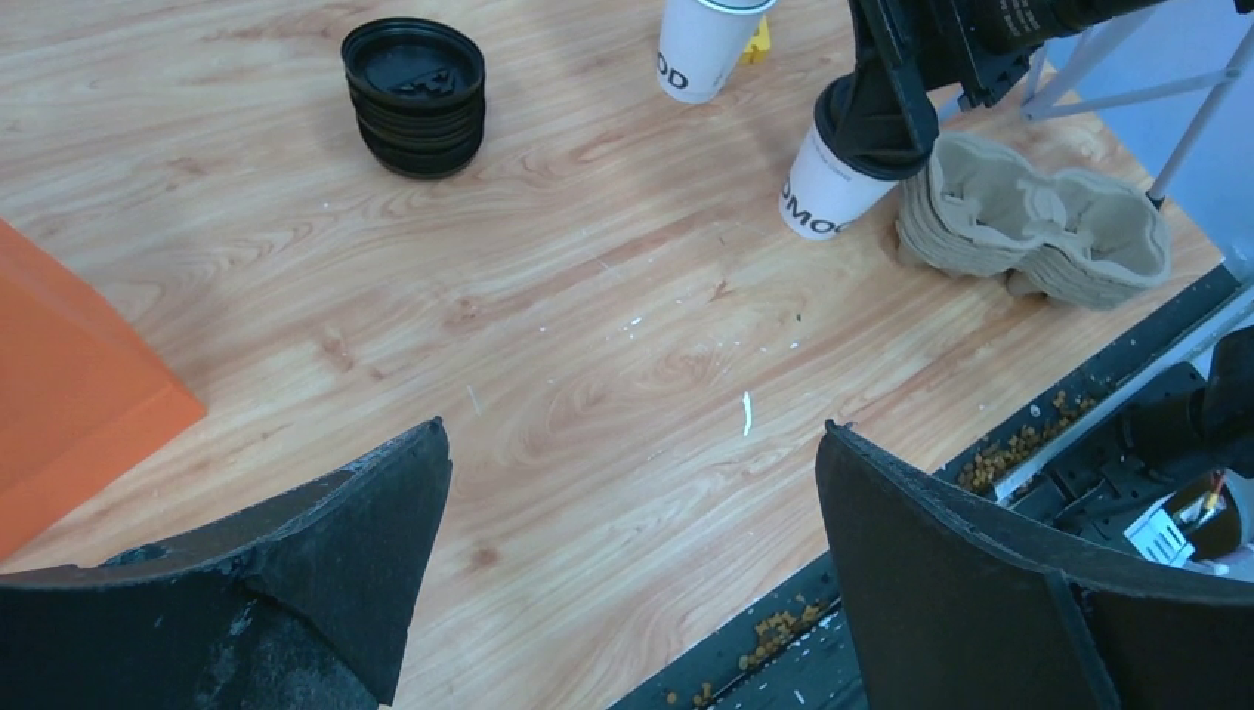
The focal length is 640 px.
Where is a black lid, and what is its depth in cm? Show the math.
Location: (411, 59)
Edge pixels: (343, 63), (484, 63)
Size in the image = 484 - 343 = 141 px
Real size ≈ 9.1 cm
Depth = focal length * real size / size in the image = 640 * 9.1 / 141 = 41.3 cm
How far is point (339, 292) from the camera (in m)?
0.445
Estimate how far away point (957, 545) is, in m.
0.085
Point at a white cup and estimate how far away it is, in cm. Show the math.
Location: (828, 193)
Edge pixels: (791, 168), (858, 216)
Size in the image = sqrt((858 - 791)^2 + (216 - 168)^2) = 82 px
Real size ≈ 6.7 cm
Depth = focal length * real size / size in the image = 640 * 6.7 / 82 = 52.3 cm
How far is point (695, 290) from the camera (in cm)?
50.2
